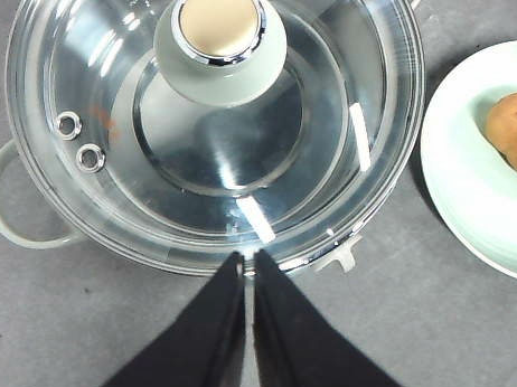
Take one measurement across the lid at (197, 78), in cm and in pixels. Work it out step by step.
Real size ≈ 24.3 cm
Endpoints: (7, 78), (421, 78)
Size in the image = 421 - 7 = 414 px
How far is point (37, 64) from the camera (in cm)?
30.2
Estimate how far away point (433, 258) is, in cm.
42.0
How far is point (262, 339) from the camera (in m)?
0.102
